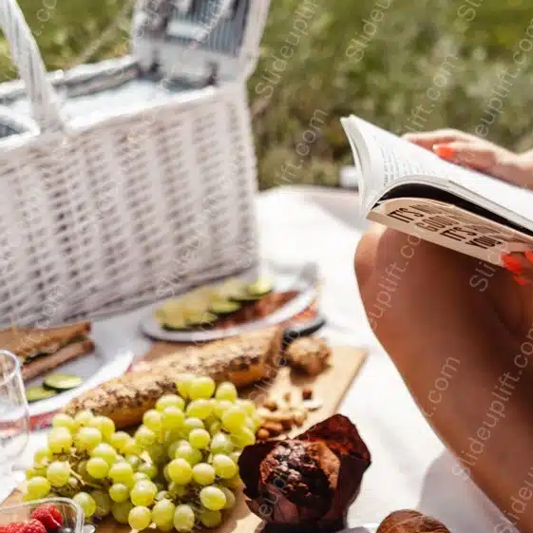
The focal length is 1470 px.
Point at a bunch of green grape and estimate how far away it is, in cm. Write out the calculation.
Location: (151, 459)
Edges: (24, 486), (256, 440)
Size in the image = sqrt((256 - 24)^2 + (486 - 440)^2) = 237 px
Actual size ≈ 18.9 cm
Distance = focal length * actual size / size in the image = 1470 * 18.9 / 237 = 117.2 cm
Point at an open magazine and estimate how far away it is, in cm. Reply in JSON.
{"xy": [461, 203], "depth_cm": 97.6}
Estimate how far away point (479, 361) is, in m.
1.142
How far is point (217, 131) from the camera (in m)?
1.511
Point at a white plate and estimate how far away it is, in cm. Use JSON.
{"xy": [84, 368], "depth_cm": 138.4}
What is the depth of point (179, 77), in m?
1.556
